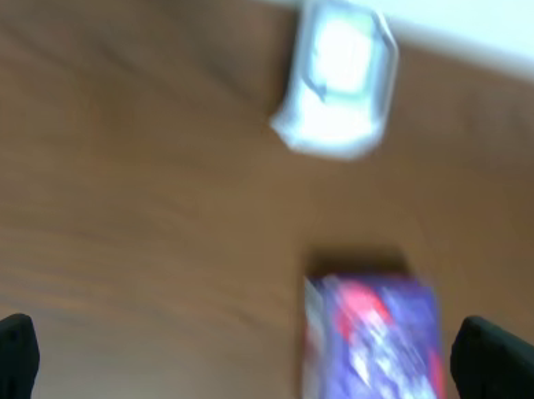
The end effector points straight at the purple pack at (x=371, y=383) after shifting 11 centimeters right and 25 centimeters down.
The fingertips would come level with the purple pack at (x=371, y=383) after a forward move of 20 centimeters.
